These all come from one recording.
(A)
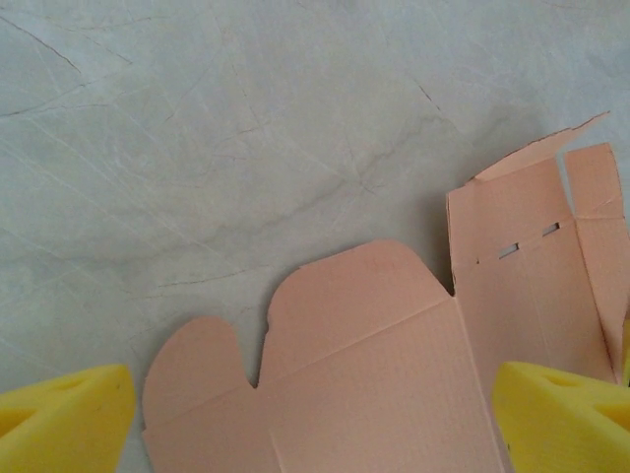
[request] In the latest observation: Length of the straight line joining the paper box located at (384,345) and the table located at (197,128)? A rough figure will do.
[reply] 12 centimetres
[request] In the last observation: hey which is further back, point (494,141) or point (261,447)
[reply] point (494,141)
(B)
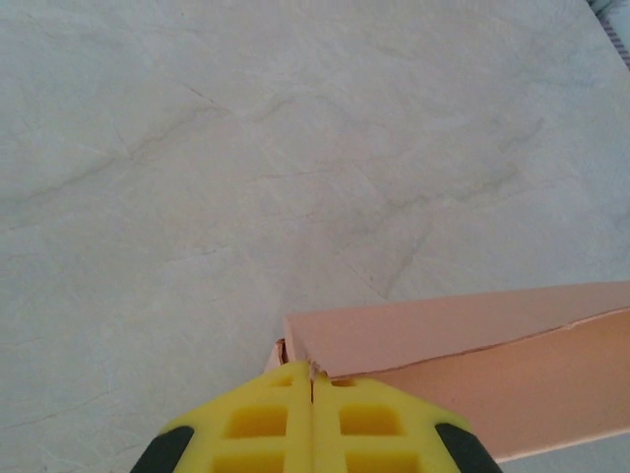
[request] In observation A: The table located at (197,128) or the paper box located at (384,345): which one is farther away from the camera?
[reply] the paper box
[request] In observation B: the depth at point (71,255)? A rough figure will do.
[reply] 19 centimetres
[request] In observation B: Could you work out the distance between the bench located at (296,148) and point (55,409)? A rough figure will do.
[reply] 20 centimetres
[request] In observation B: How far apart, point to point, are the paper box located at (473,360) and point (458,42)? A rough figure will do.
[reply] 40 centimetres
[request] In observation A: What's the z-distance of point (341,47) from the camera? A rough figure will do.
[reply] 18 centimetres
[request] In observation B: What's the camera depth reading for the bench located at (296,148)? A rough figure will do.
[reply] 27 centimetres
